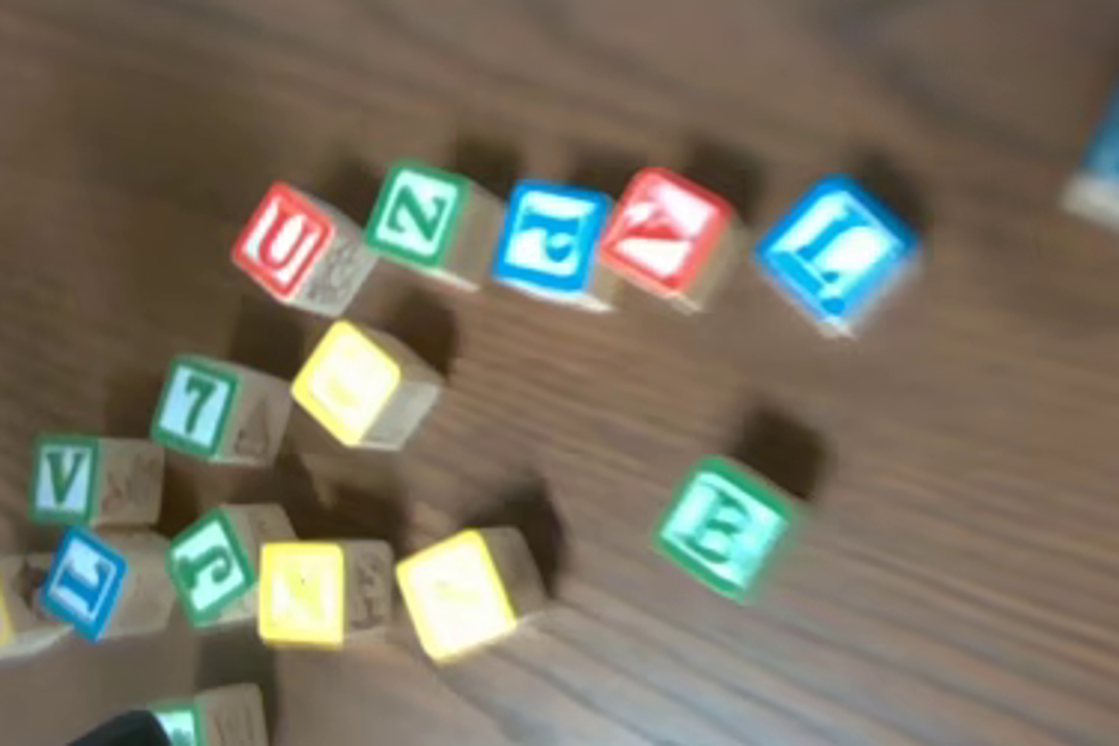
**Question:** How wide is the blue-lettered cube near (837, 255), for grasping purposes?
Options: 0.132 m | 0.018 m | 0.035 m | 0.068 m
**Answer:** 0.035 m

**Question:** How wide is the yellow cube near (472, 580), for grasping purposes?
Options: 0.024 m | 0.040 m | 0.015 m
**Answer:** 0.040 m

**Question:** How much distance separates the camera from the blue-lettered cube near (837, 255)?
Options: 0.261 m | 0.534 m | 1.091 m | 2.229 m
**Answer:** 0.261 m

**Question:** Range to the yellow cube near (472, 580)?
Options: 0.541 m | 0.285 m
**Answer:** 0.285 m

